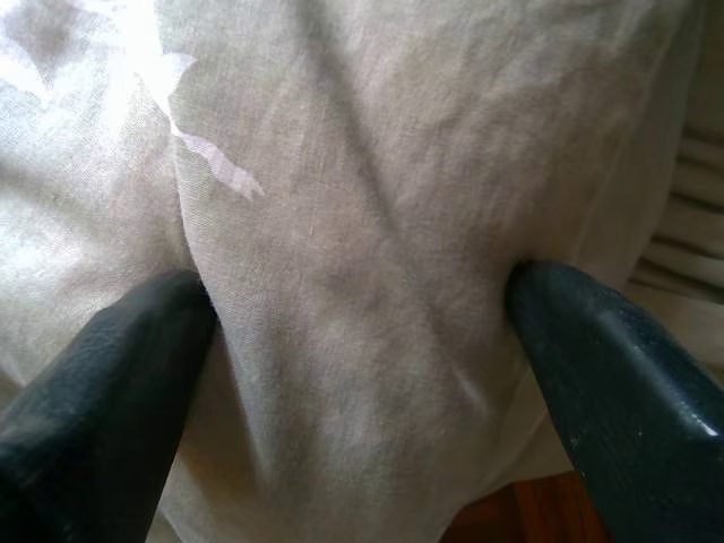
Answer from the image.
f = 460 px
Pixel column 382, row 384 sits 3.5 inches from the camera.
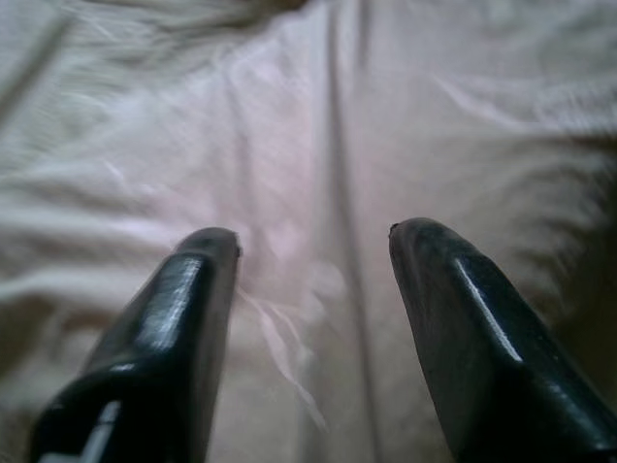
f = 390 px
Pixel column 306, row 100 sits 11.8 inches from the camera.
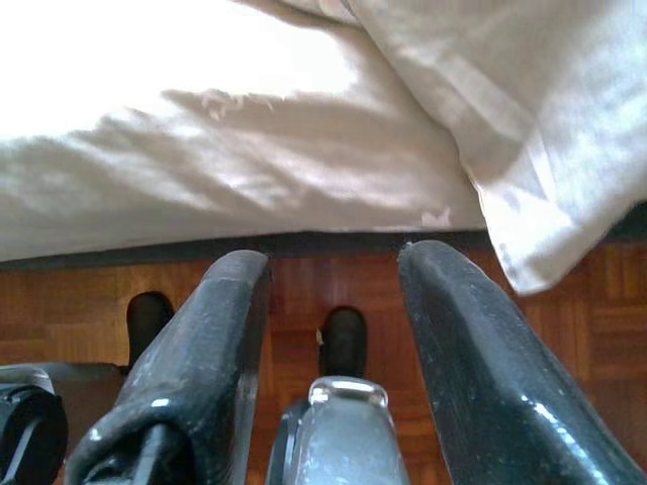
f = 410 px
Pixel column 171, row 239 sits 10.8 inches from the camera.
